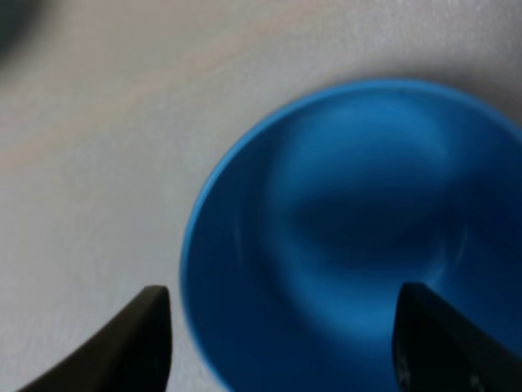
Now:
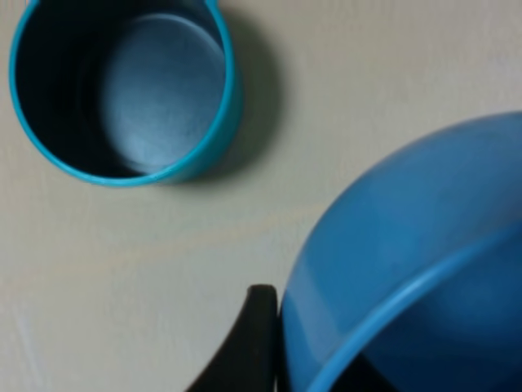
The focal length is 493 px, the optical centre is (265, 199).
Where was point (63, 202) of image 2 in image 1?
out of view
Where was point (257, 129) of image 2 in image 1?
out of view
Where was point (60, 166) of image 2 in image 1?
out of view
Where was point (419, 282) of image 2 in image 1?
moved
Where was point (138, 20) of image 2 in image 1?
out of view
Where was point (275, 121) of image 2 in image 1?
out of view
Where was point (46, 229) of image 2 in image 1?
out of view
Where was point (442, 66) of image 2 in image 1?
out of view
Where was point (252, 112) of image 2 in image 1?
out of view
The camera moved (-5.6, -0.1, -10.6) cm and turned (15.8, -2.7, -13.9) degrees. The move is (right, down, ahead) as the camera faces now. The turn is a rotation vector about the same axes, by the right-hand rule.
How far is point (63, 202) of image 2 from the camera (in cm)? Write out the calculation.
Match in image 1: out of view, so can't triangulate
Depth ≈ 31.5 cm
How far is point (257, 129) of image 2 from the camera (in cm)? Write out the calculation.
Match in image 1: out of view, so can't triangulate
Depth ≈ 30.4 cm
